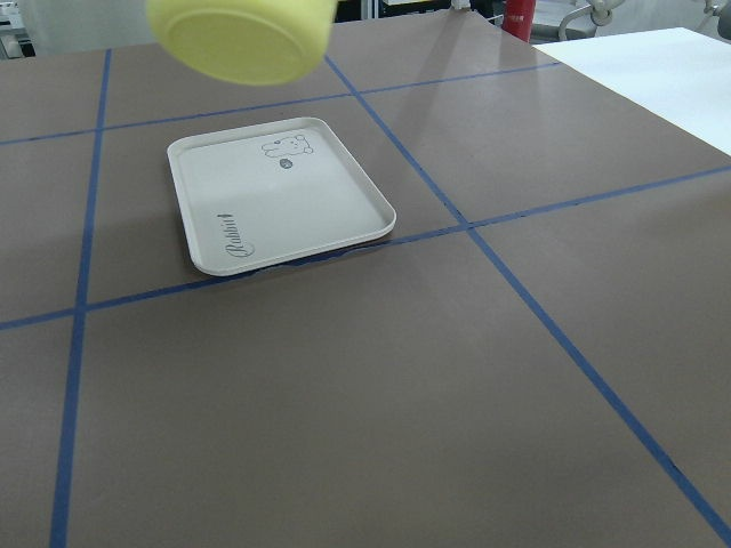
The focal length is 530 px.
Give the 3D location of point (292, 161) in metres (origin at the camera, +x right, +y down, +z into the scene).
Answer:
(-0.098, -0.146, 0.697)

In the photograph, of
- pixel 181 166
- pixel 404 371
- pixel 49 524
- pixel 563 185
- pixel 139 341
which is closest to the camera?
pixel 49 524

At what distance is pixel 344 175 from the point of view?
66.7cm

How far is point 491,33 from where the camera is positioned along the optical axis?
1.106 m

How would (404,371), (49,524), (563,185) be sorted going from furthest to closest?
(563,185), (404,371), (49,524)

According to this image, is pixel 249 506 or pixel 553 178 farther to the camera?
pixel 553 178

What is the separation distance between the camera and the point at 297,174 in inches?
26.41

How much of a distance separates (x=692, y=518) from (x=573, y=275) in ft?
0.783

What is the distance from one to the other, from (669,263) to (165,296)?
497 mm

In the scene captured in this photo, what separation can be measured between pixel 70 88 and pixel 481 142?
703 millimetres

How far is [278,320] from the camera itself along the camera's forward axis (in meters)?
0.476

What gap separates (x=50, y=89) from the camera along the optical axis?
901 mm

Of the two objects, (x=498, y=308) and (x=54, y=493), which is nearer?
(x=54, y=493)

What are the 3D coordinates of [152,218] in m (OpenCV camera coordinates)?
(-0.244, -0.061, 0.601)

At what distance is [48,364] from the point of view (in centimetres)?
44.0

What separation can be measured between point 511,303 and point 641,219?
217 millimetres

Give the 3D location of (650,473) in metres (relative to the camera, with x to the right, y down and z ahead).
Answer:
(0.194, 0.137, 0.360)

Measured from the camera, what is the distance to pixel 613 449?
0.374m

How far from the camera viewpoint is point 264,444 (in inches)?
14.98

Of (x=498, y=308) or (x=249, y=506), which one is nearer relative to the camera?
(x=249, y=506)

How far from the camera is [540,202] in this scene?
618 millimetres

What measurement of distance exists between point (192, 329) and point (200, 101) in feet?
1.711

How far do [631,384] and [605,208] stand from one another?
0.843 ft
